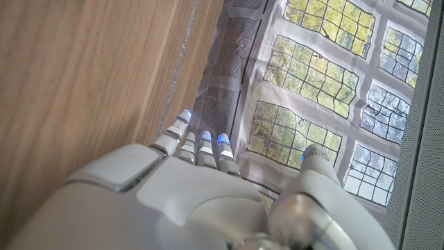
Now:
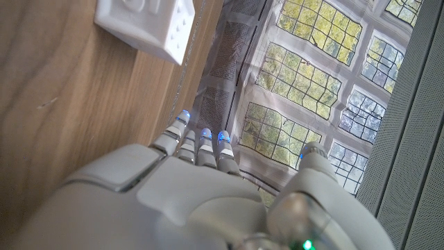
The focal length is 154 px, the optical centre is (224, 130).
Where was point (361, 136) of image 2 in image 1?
[386, 137]
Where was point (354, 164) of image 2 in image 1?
[382, 169]
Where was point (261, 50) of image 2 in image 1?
[268, 44]
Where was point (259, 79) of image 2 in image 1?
[268, 75]
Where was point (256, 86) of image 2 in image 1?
[264, 82]
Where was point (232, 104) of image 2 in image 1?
[237, 104]
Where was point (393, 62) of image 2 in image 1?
[413, 54]
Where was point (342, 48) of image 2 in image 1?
[356, 39]
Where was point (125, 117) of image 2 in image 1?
[77, 75]
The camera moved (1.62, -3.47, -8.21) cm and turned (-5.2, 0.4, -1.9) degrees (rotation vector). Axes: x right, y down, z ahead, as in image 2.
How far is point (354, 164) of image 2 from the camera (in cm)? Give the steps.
Same point in image 1: (382, 169)
Lens distortion: small
With the camera's turn undone = (382, 169) rotated by (5.2, -0.4, 1.9) degrees = (376, 159)
Shift in x = 376 − 354 = 22 px
Pixels from centre = 376 − 224 = 152 px
Depth = (focal length × move right − pixels from centre × move ahead) / shift = (154 × 1.62 − 152 × (-8.21)) / 22 = (249.48 − (-1247.92)) / 22 = 1497.4 / 22 = 68.1 cm
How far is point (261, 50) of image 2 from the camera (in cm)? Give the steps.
Same point in image 1: (268, 44)
Lens distortion: small, but non-square pixels can throw off triangulation
Depth ≈ 58.0 cm
